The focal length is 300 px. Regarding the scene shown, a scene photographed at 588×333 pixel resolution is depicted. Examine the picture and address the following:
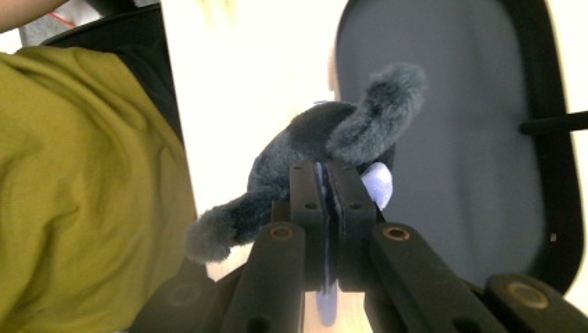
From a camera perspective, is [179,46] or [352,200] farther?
[179,46]

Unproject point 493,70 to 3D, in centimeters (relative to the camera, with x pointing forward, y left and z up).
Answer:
(24.2, -16.1, 7.8)

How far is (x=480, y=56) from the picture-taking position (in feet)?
0.795

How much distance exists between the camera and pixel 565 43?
238 millimetres

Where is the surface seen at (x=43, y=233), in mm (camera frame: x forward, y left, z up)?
(296, 247, -67)

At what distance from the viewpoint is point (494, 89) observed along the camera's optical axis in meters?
0.243

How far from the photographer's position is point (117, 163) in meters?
0.333

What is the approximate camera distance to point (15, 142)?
0.288 metres

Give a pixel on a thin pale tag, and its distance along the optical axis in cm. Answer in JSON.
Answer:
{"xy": [377, 183], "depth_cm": 10.6}

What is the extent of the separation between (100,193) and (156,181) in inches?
2.17

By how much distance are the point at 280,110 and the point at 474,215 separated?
187 millimetres

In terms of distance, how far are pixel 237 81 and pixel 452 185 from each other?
0.206 metres

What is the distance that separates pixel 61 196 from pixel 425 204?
345mm

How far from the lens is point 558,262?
9.18 inches

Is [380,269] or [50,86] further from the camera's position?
[50,86]

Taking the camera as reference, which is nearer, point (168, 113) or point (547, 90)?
point (547, 90)

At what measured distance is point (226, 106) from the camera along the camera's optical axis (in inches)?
10.76

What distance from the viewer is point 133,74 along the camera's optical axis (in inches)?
14.29
